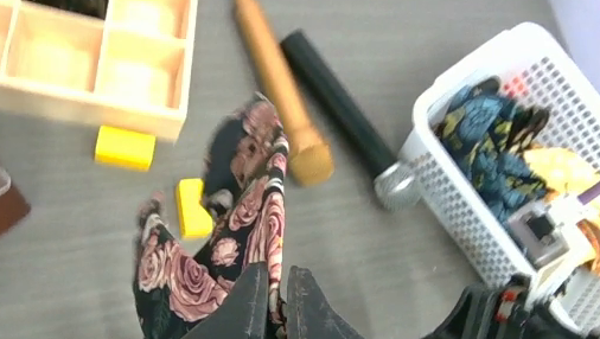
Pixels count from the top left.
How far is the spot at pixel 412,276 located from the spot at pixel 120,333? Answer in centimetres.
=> 31.4 cm
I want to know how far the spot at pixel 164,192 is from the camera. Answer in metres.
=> 0.493 m
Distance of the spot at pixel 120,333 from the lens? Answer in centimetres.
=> 43.1 cm
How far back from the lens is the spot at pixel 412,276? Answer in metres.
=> 0.568 m
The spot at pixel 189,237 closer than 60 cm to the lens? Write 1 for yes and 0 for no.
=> 1
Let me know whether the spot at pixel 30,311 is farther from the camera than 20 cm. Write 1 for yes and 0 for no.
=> 1
